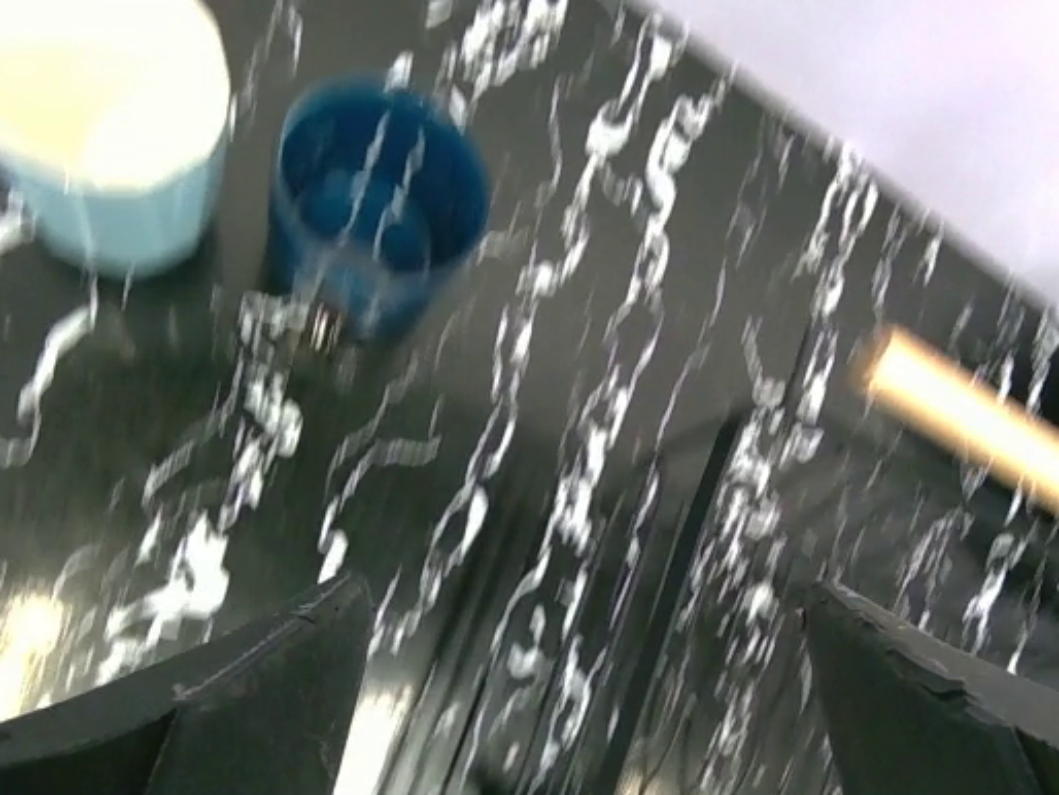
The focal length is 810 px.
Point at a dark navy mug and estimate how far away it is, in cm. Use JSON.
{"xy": [380, 184], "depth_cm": 39.1}
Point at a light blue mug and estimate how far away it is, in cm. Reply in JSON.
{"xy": [91, 97], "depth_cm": 25.7}
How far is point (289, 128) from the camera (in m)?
0.31
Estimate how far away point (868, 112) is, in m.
0.52
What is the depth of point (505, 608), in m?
0.41
